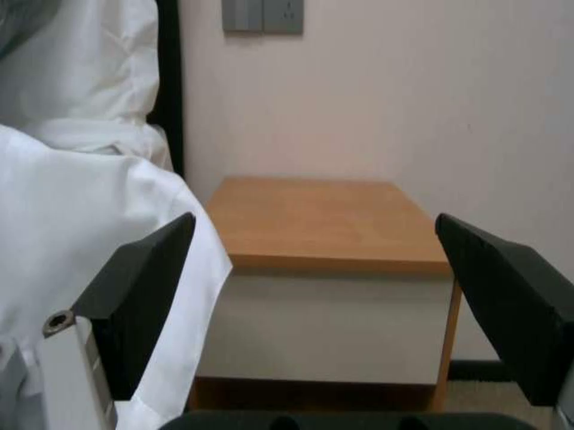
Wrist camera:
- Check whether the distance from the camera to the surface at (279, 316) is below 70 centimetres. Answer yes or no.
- Yes
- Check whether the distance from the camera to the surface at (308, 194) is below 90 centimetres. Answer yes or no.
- Yes
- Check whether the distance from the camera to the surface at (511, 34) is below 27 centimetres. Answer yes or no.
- No
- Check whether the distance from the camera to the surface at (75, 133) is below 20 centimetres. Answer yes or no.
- No
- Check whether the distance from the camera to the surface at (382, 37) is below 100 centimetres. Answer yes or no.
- Yes
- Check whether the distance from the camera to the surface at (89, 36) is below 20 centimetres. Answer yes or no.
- No
